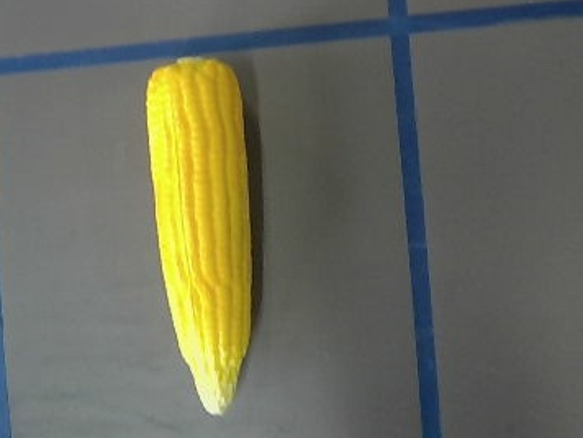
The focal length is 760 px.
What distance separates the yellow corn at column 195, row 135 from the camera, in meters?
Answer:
0.385 m or so.
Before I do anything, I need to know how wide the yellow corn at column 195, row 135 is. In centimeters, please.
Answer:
It's about 4.7 cm across.
